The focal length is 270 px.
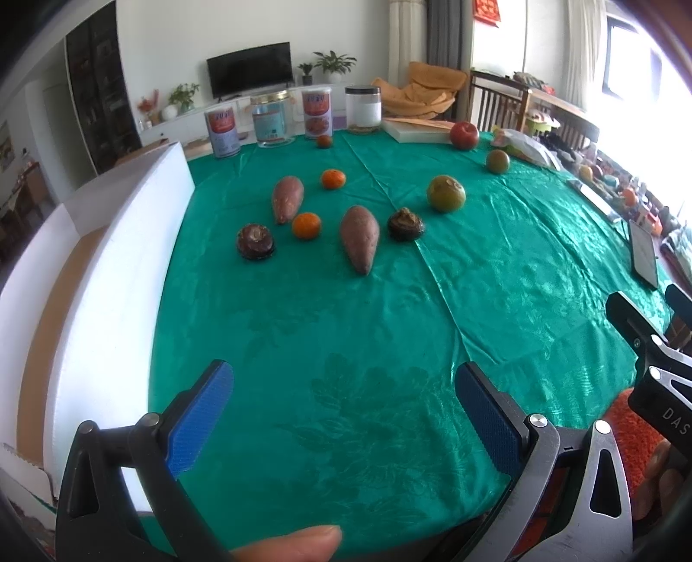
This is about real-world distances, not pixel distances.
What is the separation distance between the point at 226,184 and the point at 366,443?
0.43 metres

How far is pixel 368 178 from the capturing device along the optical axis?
0.39 meters

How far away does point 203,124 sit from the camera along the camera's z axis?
2124 millimetres

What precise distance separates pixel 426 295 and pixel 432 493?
16.7 cm

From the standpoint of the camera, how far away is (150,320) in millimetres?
207

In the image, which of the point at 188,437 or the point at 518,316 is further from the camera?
the point at 518,316

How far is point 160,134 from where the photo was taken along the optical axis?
2.02 metres

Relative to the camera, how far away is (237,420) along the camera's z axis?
16.4cm

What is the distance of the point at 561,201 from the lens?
36.9 centimetres

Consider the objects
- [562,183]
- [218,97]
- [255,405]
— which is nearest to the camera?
[255,405]

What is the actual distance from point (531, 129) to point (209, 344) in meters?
2.29

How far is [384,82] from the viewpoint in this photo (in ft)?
5.60

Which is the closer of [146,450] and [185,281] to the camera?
[146,450]

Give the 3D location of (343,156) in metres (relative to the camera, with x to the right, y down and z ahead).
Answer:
(0.001, -0.240, 0.453)

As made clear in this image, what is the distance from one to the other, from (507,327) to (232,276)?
0.886 ft

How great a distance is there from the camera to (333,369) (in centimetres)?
19.2

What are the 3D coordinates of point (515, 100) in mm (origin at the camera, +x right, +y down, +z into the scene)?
(1338, -1434, 1361)

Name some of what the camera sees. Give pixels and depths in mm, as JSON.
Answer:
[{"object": "smaller green fruit", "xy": [498, 161], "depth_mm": 397}, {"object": "green-yellow citrus", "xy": [446, 193], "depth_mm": 298}, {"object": "jars", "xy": [271, 120], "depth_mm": 465}, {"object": "red apple", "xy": [464, 135], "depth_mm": 455}, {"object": "green-clothed bench", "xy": [346, 346], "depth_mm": 204}]
